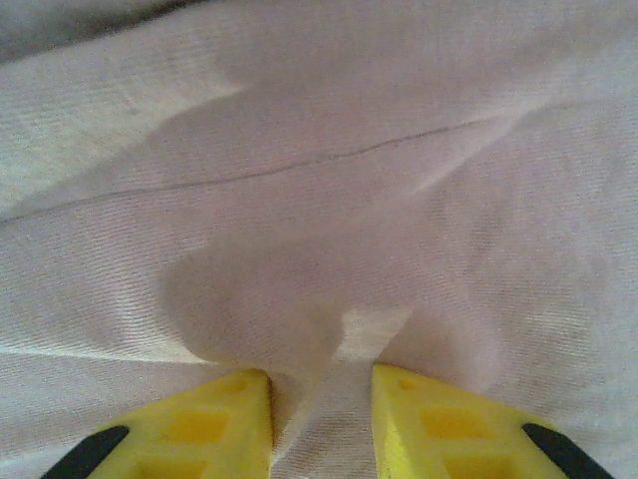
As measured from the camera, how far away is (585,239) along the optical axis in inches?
3.35

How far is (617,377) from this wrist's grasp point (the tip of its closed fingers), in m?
0.08

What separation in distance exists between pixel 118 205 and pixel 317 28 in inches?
1.89

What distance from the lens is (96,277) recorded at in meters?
0.08

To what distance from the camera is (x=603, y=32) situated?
0.224ft

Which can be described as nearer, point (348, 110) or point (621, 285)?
point (348, 110)

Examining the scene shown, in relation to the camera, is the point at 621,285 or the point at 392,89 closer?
the point at 392,89

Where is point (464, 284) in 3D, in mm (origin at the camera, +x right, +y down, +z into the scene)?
(31, 11, 87)

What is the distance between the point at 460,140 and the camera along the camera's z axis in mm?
74

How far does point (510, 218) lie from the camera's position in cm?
8.1

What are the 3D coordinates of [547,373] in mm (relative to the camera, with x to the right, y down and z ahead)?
(58, 36, 100)

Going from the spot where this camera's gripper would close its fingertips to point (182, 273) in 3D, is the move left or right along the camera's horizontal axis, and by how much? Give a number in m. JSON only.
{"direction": "left", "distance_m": 0.029}

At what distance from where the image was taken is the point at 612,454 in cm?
11.6

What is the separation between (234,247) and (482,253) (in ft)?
0.17

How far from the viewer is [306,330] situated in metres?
0.09

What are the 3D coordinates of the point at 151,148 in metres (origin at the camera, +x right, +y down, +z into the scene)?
(-0.031, -0.016, 0.070)

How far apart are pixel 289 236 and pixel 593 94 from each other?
0.06m

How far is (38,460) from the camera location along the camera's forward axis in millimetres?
95

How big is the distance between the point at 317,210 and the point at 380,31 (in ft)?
0.11

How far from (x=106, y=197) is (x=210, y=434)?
0.05 meters

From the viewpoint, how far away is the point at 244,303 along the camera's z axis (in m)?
0.08

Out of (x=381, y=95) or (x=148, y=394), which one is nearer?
(x=381, y=95)

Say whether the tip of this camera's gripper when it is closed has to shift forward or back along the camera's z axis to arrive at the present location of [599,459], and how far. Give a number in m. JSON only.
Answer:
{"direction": "forward", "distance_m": 0.022}

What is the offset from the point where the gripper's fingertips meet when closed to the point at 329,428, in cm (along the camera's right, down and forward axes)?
(0.1, 1.3, 0.3)
